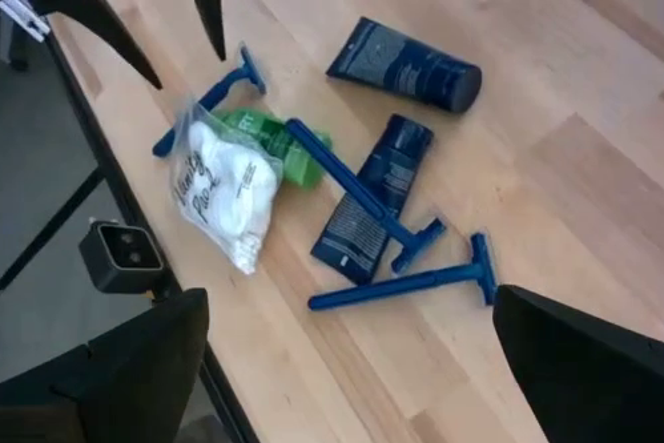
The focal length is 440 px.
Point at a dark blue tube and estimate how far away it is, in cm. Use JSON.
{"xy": [385, 60], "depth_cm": 26.6}
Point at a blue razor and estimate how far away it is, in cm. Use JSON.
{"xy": [418, 241], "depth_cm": 24.7}
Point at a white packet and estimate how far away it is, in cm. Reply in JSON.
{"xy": [225, 172], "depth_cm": 27.8}
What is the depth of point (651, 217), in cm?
21.0
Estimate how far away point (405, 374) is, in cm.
25.3
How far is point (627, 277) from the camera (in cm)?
21.2
